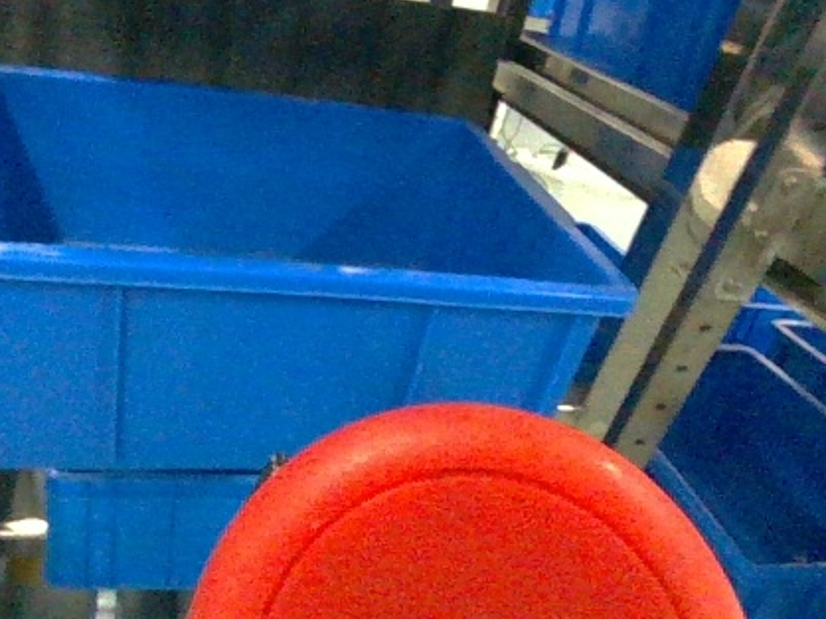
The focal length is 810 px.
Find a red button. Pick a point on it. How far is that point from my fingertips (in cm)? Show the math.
Where the fingertips would meet: at (412, 481), depth ≈ 10.0 cm
Red button: at (471, 588), depth ≈ 7.2 cm
Ahead = object depth - fingertip depth = 7.2 - 10.0 = -2.8 cm
Right of the fingertips ≈ 0.3 cm
Down from the fingertips ≈ 0.3 cm
Straight-line distance = sqrt(ahead^2 + right^2 + down^2) = sqrt((-2.8)^2 + 0.3^2 + 0.3^2) = 2.8 cm
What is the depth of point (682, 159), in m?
0.629
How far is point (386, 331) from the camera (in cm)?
47.8
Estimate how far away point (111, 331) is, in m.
0.449
